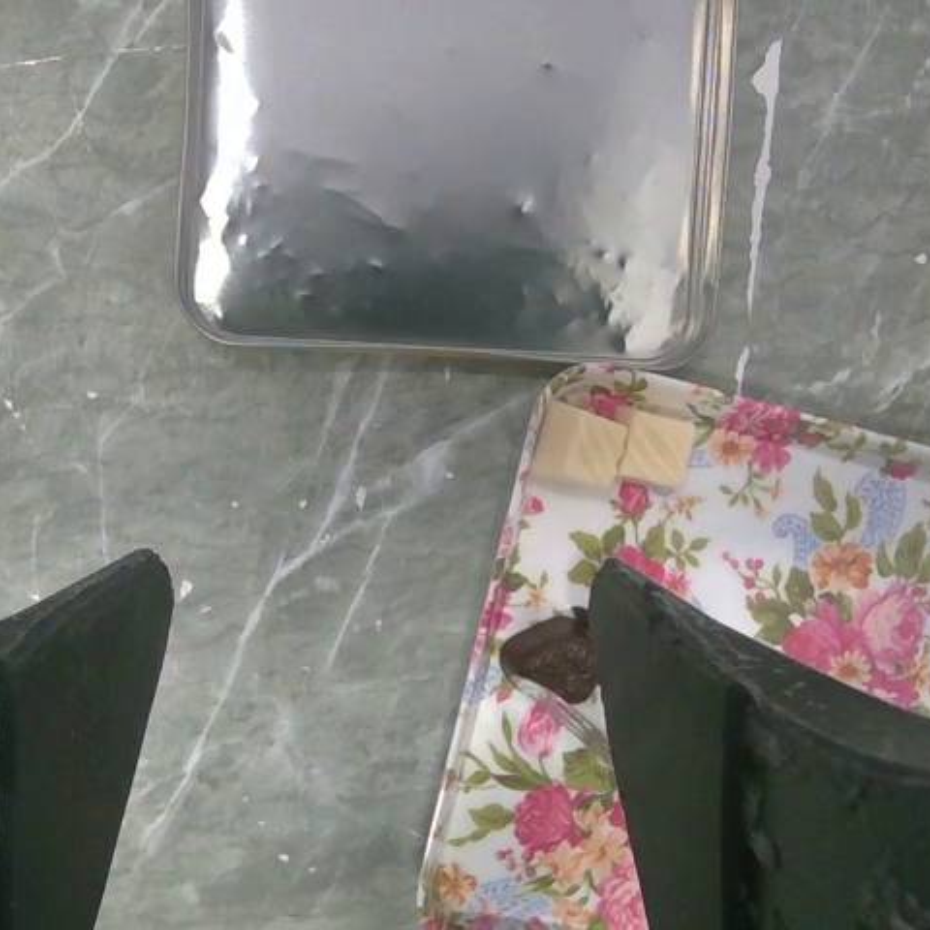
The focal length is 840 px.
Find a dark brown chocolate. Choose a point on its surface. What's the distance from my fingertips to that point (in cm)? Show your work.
Where the fingertips would meet: at (375, 569), depth ≈ 14.9 cm
Dark brown chocolate: at (547, 653), depth ≈ 30.0 cm
Ahead = object depth - fingertip depth = 30.0 - 14.9 = 15.1 cm
Right of the fingertips ≈ 5.5 cm
Down from the fingertips ≈ 4.8 cm
Straight-line distance = √(ahead² + right² + down²) = √(15.1² + 5.5² + 4.8²) = 16.8 cm
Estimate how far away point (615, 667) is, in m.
0.13
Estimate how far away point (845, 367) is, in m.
0.32
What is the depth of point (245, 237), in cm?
28.0
